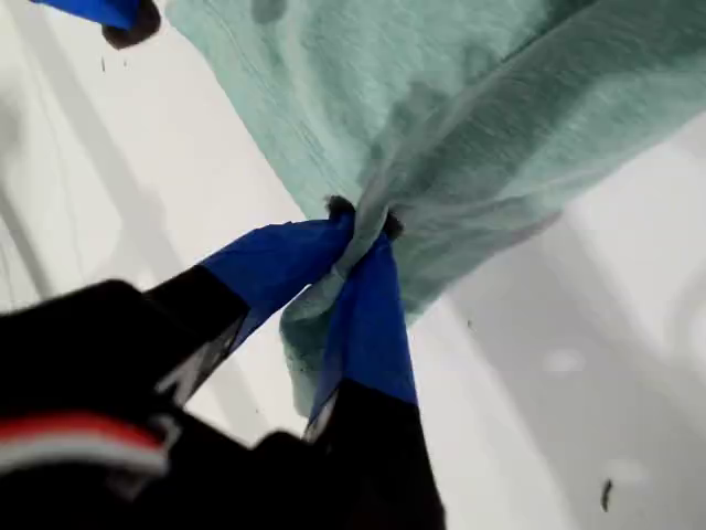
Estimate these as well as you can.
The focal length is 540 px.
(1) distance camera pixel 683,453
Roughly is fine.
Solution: 17 centimeters
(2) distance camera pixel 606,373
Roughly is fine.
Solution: 17 centimeters
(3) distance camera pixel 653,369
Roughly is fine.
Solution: 16 centimeters
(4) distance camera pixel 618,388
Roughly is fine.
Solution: 17 centimeters
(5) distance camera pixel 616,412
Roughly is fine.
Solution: 17 centimeters
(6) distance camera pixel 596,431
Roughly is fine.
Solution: 18 centimeters
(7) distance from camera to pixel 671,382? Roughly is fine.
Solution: 16 centimeters
